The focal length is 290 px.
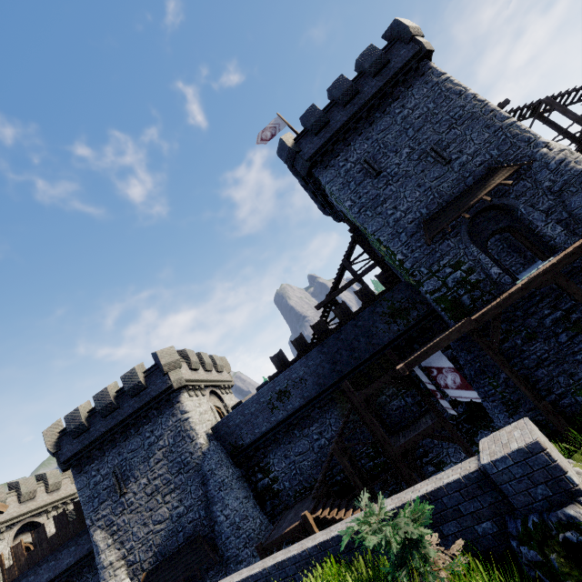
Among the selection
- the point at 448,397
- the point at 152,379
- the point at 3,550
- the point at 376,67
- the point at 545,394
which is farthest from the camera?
the point at 3,550

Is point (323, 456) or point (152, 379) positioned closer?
point (323, 456)

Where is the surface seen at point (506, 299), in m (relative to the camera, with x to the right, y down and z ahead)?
(9.50, 0.38, 12.80)

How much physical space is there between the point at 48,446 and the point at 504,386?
2940 cm

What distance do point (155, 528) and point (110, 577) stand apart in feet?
11.9

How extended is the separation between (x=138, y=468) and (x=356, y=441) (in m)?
15.2

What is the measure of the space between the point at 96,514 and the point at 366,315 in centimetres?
2299

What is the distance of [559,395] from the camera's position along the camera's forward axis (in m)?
13.0

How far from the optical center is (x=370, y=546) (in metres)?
4.05

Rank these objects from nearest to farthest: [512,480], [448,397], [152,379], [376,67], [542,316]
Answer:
[512,480]
[542,316]
[448,397]
[376,67]
[152,379]

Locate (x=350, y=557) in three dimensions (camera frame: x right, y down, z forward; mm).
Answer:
(1293, 5793, 6316)

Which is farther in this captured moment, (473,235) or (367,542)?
(473,235)

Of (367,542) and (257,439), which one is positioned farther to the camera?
(257,439)

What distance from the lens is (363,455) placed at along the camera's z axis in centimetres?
1856

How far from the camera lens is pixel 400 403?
18.4 meters

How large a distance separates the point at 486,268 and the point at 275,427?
54.1ft

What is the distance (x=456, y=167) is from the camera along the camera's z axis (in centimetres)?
1702

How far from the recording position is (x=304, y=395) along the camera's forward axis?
65.6 feet

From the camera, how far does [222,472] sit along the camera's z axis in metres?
19.2

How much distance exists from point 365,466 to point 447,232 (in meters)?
15.2

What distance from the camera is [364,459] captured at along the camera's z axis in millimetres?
18484

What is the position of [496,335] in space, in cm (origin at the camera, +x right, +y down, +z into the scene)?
(906, 195, 1285)

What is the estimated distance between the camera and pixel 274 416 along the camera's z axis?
66.9 feet
